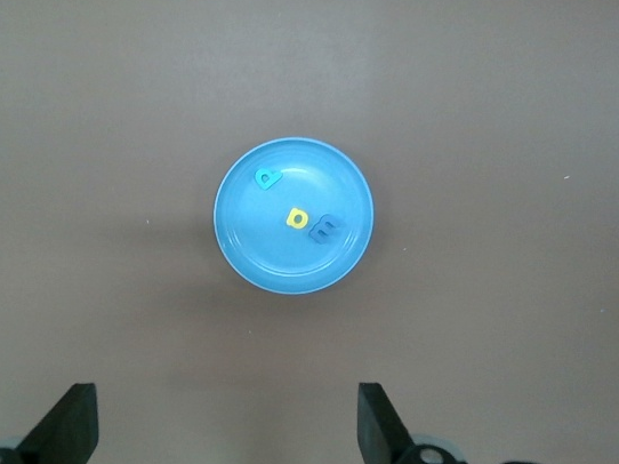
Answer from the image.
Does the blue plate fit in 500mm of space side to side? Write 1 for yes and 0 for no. 1
